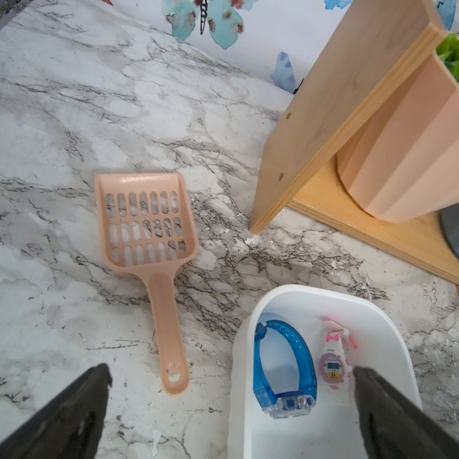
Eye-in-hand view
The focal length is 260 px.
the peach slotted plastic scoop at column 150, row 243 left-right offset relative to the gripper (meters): left 0.080
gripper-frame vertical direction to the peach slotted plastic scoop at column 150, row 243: down
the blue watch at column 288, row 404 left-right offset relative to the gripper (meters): right 0.048
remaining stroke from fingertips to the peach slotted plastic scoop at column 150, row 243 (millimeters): 168
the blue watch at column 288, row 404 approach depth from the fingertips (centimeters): 6.5
